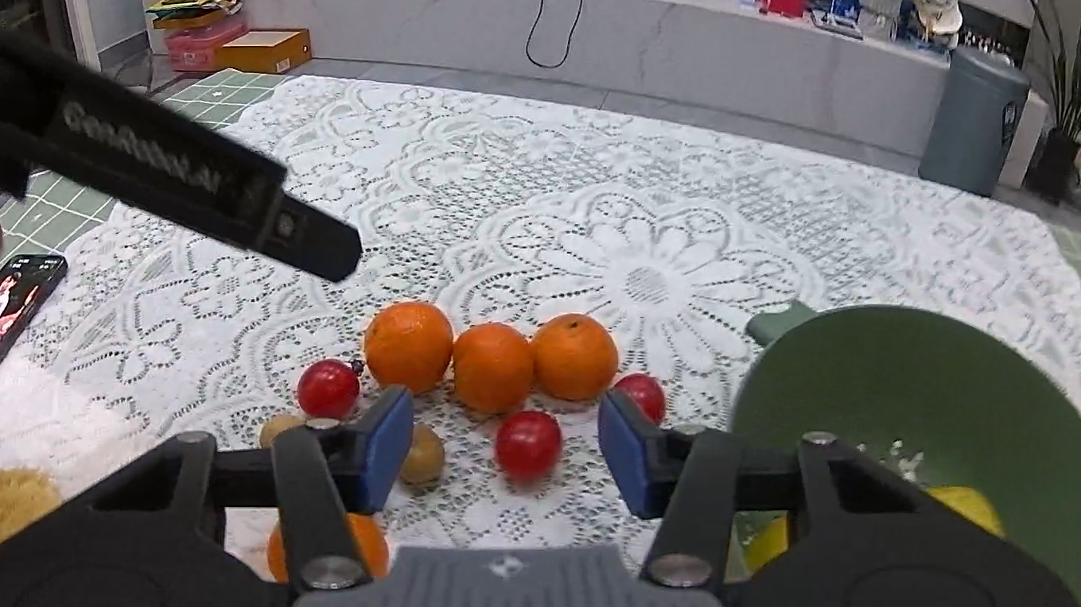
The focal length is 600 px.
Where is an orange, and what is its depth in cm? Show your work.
Position in the image: (407, 346)
Edge pixels: (364, 336), (451, 354)
Size in the image = √((451 − 364)² + (354 − 336)²) = 89 px
Physical size ≈ 4.4 cm
Distance = focal length × physical size ÷ size in the image = 600 × 4.4 ÷ 89 = 29.7 cm
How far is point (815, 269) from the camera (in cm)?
39.3
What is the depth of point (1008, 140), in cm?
115.8
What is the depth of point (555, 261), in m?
0.395
